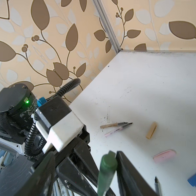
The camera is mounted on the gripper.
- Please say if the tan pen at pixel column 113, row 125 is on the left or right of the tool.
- That's right.
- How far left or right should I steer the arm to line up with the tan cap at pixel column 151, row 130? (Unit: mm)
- Estimate: 221 millimeters right.
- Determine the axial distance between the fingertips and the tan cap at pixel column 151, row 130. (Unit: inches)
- That'd be 8.3 inches.
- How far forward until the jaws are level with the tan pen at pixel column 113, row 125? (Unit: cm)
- 29.4 centimeters from the fingertips.
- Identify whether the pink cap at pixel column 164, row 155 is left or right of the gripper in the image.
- Should be right.
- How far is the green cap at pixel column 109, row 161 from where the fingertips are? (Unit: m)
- roughly 0.026 meters
